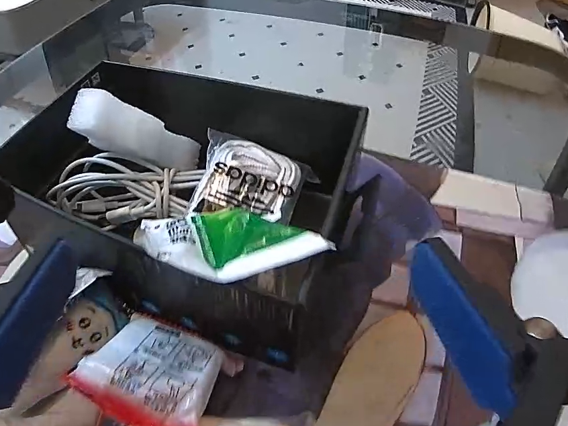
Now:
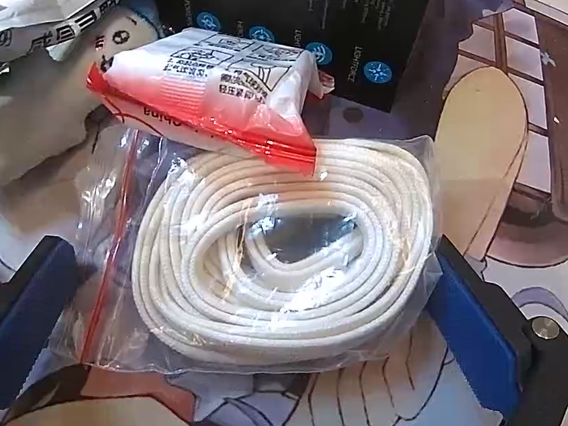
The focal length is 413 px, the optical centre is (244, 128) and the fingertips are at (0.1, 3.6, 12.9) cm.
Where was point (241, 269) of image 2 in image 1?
out of view
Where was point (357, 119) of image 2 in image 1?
[267, 378]
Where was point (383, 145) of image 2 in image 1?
[269, 424]
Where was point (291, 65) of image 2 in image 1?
[196, 379]
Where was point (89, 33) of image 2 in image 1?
[61, 321]
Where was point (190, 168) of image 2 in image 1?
out of view
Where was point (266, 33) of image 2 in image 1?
[191, 324]
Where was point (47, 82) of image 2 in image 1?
[34, 347]
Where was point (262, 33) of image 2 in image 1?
[188, 322]
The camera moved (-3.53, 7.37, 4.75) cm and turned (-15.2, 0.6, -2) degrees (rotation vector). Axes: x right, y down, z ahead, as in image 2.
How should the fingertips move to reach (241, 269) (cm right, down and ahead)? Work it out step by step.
Match in image 1: out of view, so can't triangulate
Depth by eye ≈ 9.7 cm
Right of the camera = (x - centre x) · depth / focal length = (241 - 244) · 9.7 / 413 = -0.1 cm
Down from the camera = (y - centre y) · depth / focal length = (269 - 128) · 9.7 / 413 = 3.3 cm
From the fingertips = (right, down, depth) - fingertips = (-0.1, 3.3, 9.7) - (0.1, 3.6, 12.9) = (-0.2, -0.3, -3.2) cm
Between the fingers? maybe
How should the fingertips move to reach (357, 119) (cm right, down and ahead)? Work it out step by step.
Match in image 1: (267, 378)
Lens distortion: too large to triangulate
Depth by eye ≈ 14.6 cm
Right of the camera = (x - centre x) · depth / focal length = (357 - 244) · 14.6 / 413 = 4.0 cm
Down from the camera = (y - centre y) · depth / focal length = (119 - 128) · 14.6 / 413 = -0.3 cm
From the fingertips = (right, down, depth) - fingertips = (4.0, -0.3, 14.6) - (0.1, 3.6, 12.9) = (3.9, -3.9, 1.7) cm
Between the fingers? no
